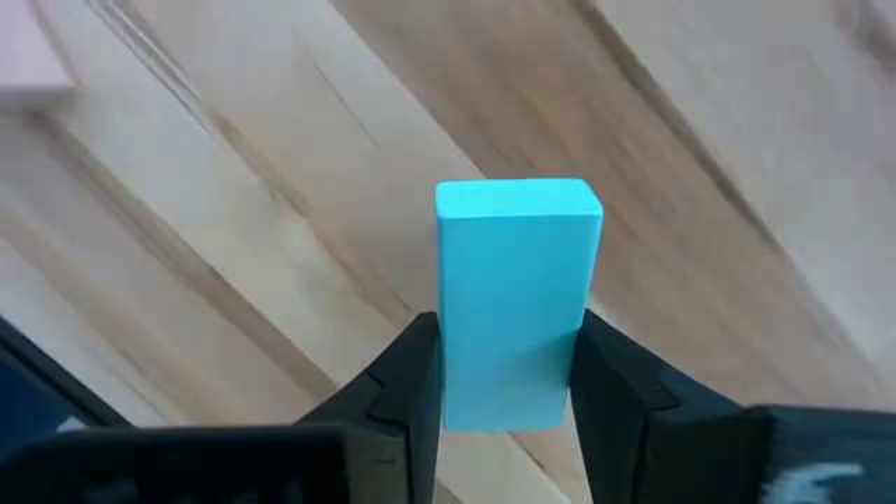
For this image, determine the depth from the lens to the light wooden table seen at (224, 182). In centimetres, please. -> 13.7
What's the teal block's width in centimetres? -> 2.9
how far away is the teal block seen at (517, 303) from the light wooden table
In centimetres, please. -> 10.1
